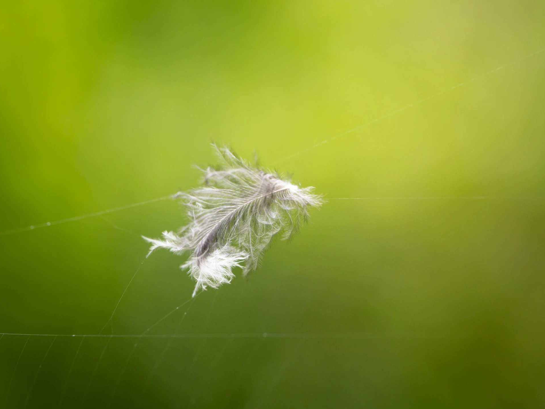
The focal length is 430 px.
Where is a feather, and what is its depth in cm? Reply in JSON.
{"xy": [235, 219], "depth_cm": 6.8}
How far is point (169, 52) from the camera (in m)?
0.093
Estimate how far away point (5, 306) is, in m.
0.090
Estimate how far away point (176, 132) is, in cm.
9.4
